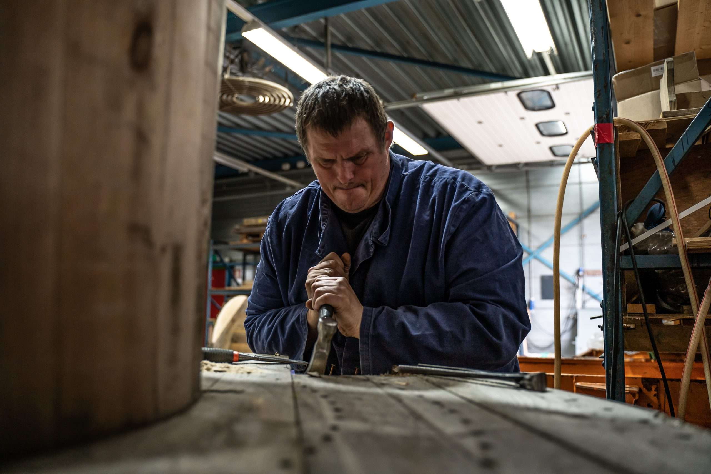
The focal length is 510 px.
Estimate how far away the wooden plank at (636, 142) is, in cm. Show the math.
Edges: (618, 143), (666, 134)
Real size ≈ 22.4 cm
Size in pixels = √((666 − 618)² + (143 − 134)²) = 49 px
Depth = focal length × real size ÷ size in pixels = 510 × 22.4 ÷ 49 = 233.1 cm
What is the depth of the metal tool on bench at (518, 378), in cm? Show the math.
Edges: (392, 371), (546, 382)
Real size ≈ 28.8 cm
Size in pixels = √((546 − 392)² + (382 − 371)²) = 154 px
Depth = focal length × real size ÷ size in pixels = 510 × 28.8 ÷ 154 = 95.4 cm
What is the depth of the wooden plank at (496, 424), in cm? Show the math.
Edges: (370, 378), (621, 471)
Real size ≈ 28.1 cm
Size in pixels = √((621 − 370)² + (471 − 378)²) = 268 px
Depth = focal length × real size ÷ size in pixels = 510 × 28.1 ÷ 268 = 53.5 cm
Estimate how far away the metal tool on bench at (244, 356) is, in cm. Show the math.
Edges: (202, 352), (307, 365)
Real size ≈ 26.4 cm
Size in pixels = √((307 − 202)² + (365 − 352)²) = 106 px
Depth = focal length × real size ÷ size in pixels = 510 × 26.4 ÷ 106 = 127.0 cm
